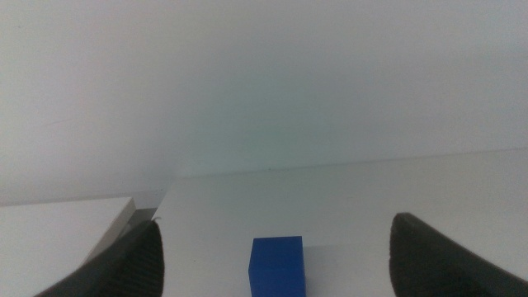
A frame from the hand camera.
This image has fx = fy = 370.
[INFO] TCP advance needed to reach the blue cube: 17.4 centimeters
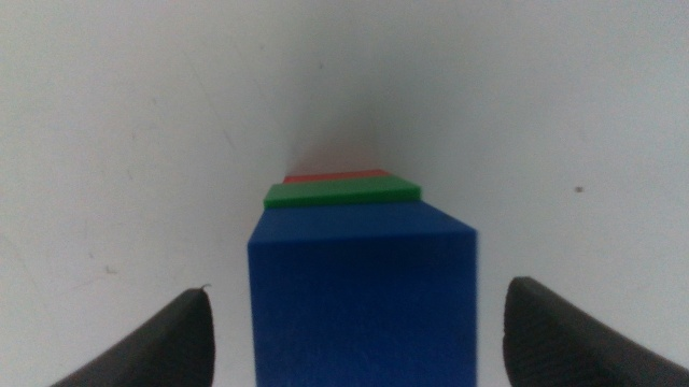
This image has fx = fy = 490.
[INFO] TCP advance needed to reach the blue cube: 2.2 centimeters
